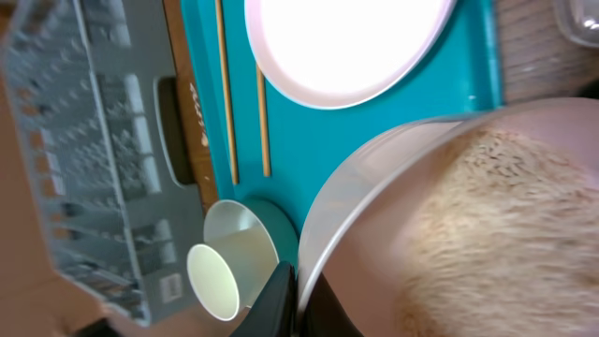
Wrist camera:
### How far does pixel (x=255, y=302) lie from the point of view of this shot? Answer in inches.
2.7 inches, roughly.

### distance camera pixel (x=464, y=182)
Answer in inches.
That's 4.9 inches.

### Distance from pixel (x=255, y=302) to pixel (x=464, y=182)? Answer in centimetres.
roughly 10.0 centimetres

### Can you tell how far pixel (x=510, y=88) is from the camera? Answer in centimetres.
19.2 centimetres from the camera.

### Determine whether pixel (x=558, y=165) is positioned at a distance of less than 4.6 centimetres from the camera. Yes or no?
no

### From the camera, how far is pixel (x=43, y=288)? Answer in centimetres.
The depth is 72.3 centimetres.

